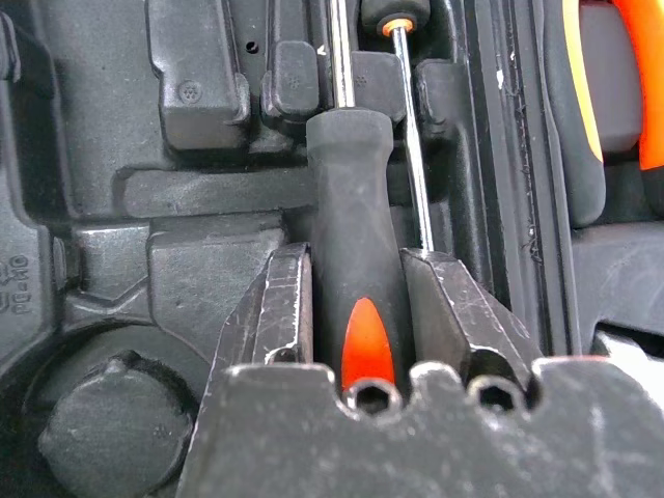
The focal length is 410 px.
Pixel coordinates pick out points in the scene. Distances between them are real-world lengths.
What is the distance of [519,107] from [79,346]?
0.422 ft

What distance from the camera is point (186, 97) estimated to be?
99 millimetres

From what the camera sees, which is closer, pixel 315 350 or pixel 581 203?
pixel 315 350

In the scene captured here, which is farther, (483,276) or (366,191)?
(483,276)

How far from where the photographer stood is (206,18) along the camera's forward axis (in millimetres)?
103

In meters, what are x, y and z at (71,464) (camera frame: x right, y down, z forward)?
(-0.057, 0.048, 0.089)

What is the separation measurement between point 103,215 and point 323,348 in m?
0.068

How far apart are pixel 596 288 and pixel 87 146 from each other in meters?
0.144

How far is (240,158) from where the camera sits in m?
0.109

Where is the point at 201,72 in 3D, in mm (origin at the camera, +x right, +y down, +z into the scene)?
(-31, -43, 100)

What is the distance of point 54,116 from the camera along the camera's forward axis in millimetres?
105

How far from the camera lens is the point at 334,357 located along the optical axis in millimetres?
79

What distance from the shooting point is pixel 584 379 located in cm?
5.2

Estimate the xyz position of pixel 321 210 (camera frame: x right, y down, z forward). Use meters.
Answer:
(-0.002, -0.008, 0.091)

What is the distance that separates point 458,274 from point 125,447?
81mm

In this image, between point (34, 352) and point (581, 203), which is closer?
point (34, 352)

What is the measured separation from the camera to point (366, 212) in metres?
0.087

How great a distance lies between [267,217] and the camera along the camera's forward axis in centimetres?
10.7

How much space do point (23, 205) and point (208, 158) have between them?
0.043 metres

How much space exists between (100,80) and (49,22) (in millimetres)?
20

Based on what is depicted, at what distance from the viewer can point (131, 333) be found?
10.0 centimetres
